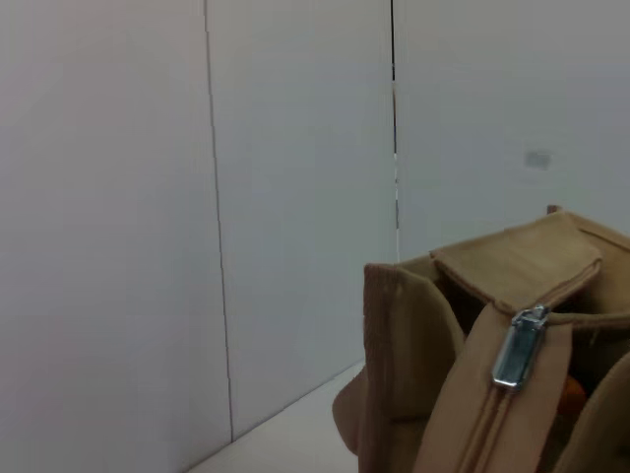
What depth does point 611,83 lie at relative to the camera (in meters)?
0.754

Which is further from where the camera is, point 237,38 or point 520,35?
point 520,35

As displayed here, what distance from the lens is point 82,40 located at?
42.1 cm

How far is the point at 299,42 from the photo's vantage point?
66.1 cm

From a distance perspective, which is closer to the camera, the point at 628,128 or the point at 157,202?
the point at 157,202

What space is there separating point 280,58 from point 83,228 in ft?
0.955

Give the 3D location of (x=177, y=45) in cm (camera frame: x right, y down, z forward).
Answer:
(-10.9, -16.1, 50.2)

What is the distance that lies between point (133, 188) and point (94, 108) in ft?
0.232

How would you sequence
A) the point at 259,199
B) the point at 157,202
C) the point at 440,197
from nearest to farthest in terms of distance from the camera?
the point at 157,202 < the point at 259,199 < the point at 440,197

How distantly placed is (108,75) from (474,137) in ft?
1.813

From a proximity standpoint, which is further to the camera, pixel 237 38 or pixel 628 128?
pixel 628 128

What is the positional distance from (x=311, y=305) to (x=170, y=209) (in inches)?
10.99

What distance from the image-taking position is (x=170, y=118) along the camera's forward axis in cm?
50.1

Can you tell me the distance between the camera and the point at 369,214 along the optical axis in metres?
0.846

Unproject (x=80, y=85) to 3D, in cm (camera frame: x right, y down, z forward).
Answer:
(-15.9, -10.7, 42.2)

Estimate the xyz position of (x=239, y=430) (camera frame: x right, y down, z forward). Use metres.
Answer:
(-0.074, 0.206, 0.650)

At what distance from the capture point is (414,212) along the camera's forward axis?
2.966ft

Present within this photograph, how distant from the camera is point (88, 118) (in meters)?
0.433

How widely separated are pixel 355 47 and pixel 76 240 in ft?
1.537

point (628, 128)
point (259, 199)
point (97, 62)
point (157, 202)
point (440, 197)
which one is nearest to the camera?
point (97, 62)

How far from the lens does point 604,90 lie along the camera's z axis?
0.759 m

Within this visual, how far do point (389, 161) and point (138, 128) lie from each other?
48.5 centimetres

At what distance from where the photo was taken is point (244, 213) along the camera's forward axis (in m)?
0.604
